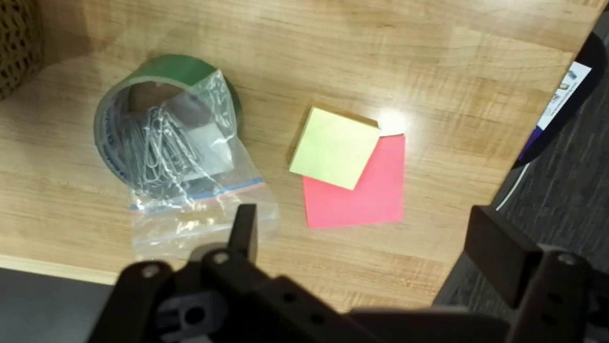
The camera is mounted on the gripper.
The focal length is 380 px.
Query: The pink sheet at (358,202) and the green masking tape at (176,69): distance, in cm?
Result: Approx. 16.7 cm.
Query: How far back from the lens is the pink sheet at (358,202), in cm?
Result: Approx. 30.6 cm.
Query: Verify: the spot at pixel (52,101) has smaller depth from the camera than the green masking tape at (176,69). True or false?
Result: False.
Query: Estimate the camera's range to the spot at pixel (597,59). In cm, please.
Result: Approx. 70.9 cm.
Query: Is the spot at pixel (313,207) farther from the camera than the spot at pixel (250,28), or is it the other way around?
Result: The spot at pixel (313,207).
Query: Can you tell how far the spot at pixel (62,110) is from the camera, in cm?
Result: Approx. 26.9 cm.
Query: At what distance from the camera does the spot at pixel (45,71) appear, in cm?
Result: Approx. 25.5 cm.
